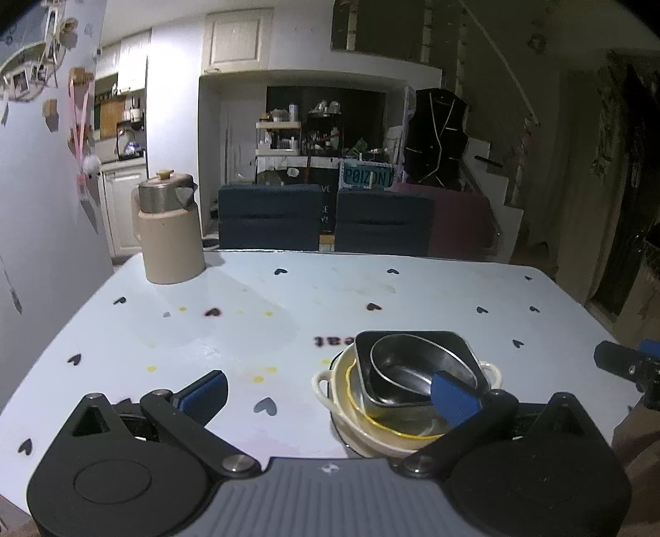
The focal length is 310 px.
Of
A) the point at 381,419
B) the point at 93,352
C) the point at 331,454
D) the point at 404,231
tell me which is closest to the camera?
the point at 381,419

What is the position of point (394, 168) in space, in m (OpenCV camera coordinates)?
(0.441, -0.921, 1.941)

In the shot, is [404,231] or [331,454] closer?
[331,454]

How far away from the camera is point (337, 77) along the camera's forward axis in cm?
167.5

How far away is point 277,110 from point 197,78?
0.639m

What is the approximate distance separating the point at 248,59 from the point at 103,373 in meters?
2.047

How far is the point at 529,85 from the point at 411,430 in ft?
9.074

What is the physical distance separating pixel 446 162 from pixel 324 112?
90.3 cm

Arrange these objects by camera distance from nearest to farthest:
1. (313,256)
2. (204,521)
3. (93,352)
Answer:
(204,521) < (93,352) < (313,256)

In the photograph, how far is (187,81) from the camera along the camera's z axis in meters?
1.542

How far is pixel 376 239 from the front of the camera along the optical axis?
3.556 feet

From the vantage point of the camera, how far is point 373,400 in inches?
9.70

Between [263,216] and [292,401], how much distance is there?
818mm

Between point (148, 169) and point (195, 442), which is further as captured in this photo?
point (148, 169)

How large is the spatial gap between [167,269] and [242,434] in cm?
39.4

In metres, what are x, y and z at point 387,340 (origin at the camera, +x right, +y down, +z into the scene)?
(0.059, 0.039, 0.313)

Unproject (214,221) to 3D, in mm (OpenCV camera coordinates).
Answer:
(-903, -640, 2243)

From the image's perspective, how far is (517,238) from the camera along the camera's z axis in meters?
2.290

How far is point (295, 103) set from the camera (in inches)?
77.14

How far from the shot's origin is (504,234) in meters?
2.180

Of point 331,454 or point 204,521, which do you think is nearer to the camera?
point 204,521

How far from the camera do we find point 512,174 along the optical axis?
193.3 cm

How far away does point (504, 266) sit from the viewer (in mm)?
773
